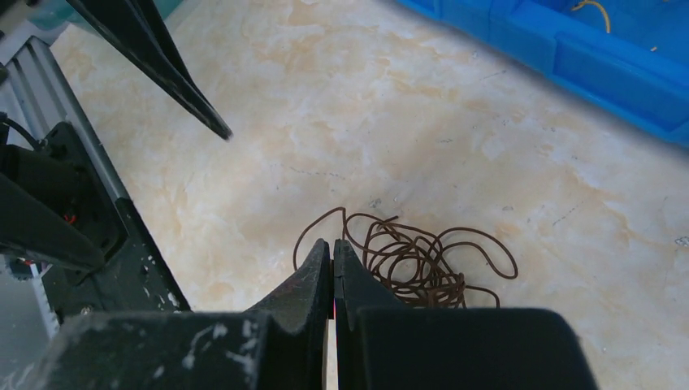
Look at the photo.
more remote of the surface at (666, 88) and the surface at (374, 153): the surface at (374, 153)
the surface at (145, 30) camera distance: 11.6 cm
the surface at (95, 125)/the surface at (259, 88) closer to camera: the surface at (259, 88)
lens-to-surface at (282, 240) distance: 26.9 cm
